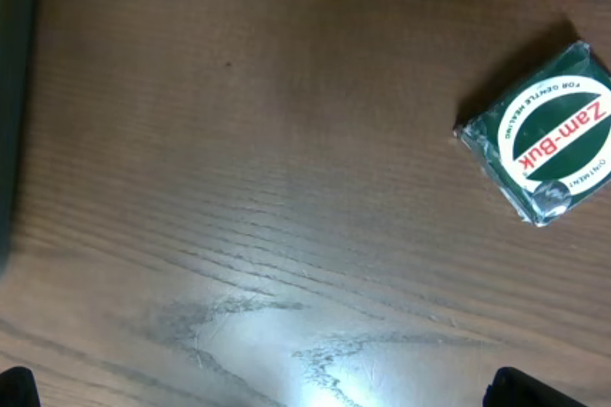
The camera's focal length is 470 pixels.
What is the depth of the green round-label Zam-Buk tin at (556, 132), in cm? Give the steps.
Physical size ≈ 6.1 cm
Opposite edges: (522, 85), (597, 189)
Size in the image = √((597 − 522)² + (189 − 85)²) = 128 px
Depth = focal length × physical size / size in the image = 470 × 6.1 / 128 = 22.4 cm
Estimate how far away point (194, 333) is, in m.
0.290
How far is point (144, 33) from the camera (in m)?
0.264
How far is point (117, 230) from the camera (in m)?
0.288
